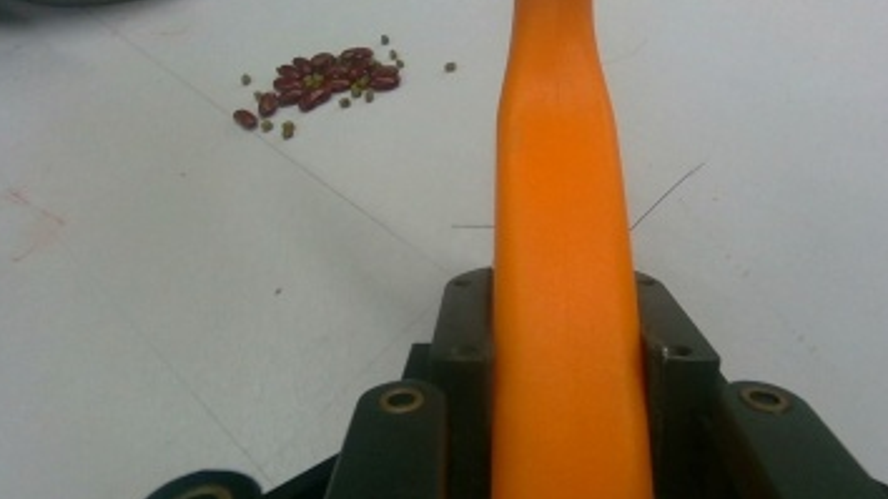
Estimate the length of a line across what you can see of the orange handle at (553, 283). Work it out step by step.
Physical size ≈ 2.2 cm
Edge pixels: (495, 283), (633, 283)
Apparent size = 633 - 495 = 138 px
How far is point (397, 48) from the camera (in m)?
0.29
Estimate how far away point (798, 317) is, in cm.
19.2
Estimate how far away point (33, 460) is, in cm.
17.6
